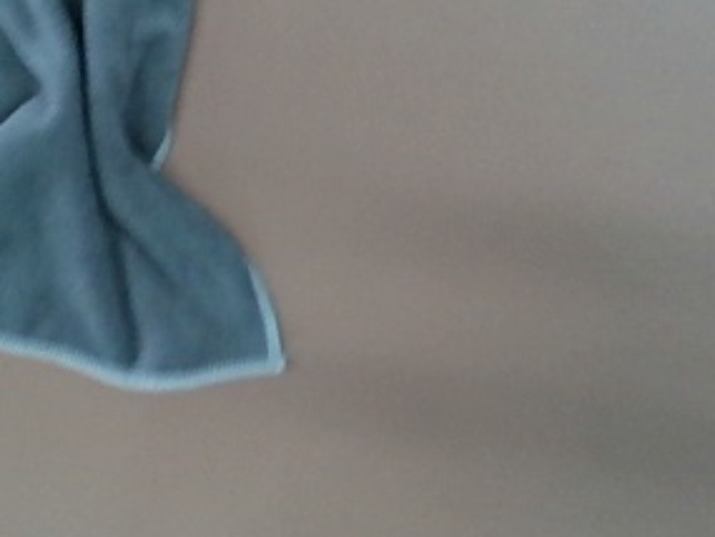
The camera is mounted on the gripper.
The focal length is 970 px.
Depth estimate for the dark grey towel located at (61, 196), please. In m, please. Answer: 0.461m or so.
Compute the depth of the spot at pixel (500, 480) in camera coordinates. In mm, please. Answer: About 549mm from the camera.
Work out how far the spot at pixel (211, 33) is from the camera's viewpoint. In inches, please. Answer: I'd say 18.1in.
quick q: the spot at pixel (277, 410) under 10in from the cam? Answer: No.
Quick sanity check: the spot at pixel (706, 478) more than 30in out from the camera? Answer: No.
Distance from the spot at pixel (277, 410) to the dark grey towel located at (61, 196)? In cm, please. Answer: I'd say 16.3cm.
